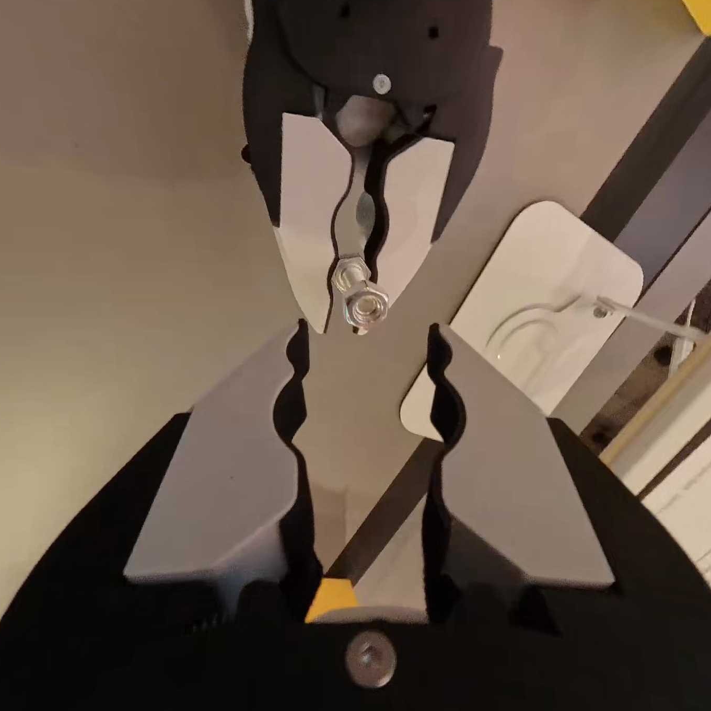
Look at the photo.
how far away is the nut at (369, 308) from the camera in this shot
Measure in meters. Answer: about 0.164 meters
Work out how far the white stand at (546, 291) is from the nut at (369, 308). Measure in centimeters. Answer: about 25.7 centimeters
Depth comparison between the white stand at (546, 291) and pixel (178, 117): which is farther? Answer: the white stand at (546, 291)
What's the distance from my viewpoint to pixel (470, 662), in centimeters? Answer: about 4.8 centimeters
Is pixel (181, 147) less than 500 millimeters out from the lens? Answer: yes
